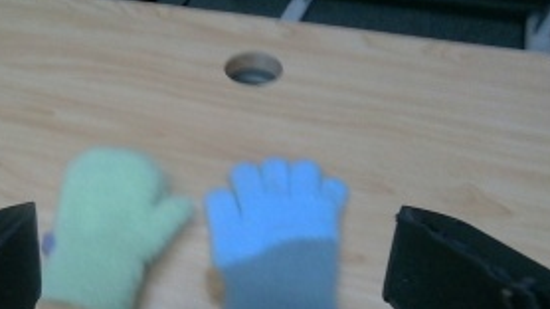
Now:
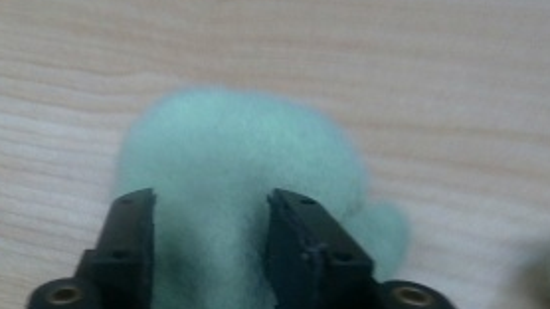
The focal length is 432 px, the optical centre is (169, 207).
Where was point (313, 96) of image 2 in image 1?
hidden
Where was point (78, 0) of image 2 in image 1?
out of view
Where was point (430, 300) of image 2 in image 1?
on the gripper
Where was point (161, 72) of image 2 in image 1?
out of view
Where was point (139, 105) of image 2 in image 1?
out of view
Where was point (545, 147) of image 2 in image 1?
out of view
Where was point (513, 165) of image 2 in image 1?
out of view
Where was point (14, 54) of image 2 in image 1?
out of view
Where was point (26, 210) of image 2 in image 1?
out of view
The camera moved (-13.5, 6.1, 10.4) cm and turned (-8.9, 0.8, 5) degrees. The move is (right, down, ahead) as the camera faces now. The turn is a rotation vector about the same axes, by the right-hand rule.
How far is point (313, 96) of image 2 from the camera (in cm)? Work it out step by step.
Match in image 1: hidden, so can't triangulate
Depth ≈ 15.1 cm
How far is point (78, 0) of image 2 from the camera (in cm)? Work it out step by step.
Match in image 1: out of view, so can't triangulate
Depth ≈ 19.1 cm
